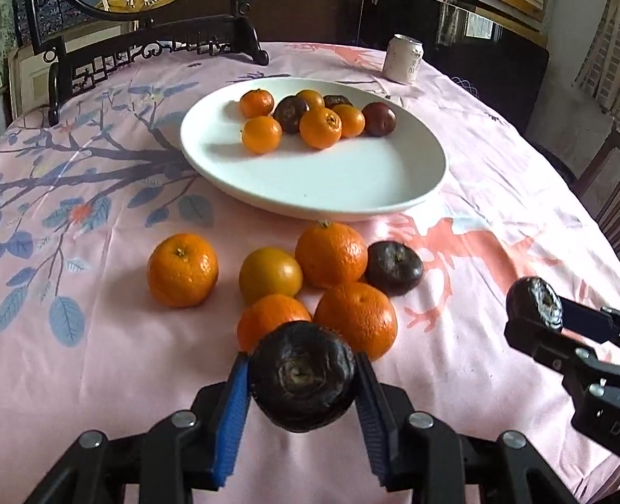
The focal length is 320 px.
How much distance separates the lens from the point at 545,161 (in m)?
0.396

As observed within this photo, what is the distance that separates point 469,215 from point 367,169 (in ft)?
0.353

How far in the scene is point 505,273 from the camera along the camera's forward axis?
0.236 m

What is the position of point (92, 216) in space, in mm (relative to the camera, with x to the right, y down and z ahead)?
(-183, -34, 225)

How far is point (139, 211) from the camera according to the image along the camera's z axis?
23.3 cm

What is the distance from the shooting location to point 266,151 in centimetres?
27.8

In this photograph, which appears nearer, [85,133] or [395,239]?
[395,239]

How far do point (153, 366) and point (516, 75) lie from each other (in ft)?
5.646

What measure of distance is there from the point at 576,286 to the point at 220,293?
32.6cm

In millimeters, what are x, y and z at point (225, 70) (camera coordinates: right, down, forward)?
(-136, -305, 459)

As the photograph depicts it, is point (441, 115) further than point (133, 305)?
Yes

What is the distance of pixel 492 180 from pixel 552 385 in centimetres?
24.3

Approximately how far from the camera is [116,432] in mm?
127

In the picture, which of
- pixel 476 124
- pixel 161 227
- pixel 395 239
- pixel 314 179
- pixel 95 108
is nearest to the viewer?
pixel 161 227

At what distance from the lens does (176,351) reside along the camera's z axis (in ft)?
0.543

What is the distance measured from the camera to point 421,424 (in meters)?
0.071

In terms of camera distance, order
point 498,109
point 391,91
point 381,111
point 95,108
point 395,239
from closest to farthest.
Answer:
1. point 395,239
2. point 381,111
3. point 95,108
4. point 391,91
5. point 498,109

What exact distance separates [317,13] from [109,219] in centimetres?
117.2

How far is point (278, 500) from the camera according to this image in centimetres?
11.8

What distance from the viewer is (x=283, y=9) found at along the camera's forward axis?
37.12 inches

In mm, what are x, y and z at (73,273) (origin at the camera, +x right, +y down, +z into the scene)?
(-171, 12, 186)

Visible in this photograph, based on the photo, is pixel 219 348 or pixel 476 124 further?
pixel 476 124

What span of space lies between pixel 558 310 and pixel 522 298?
3.0 cm
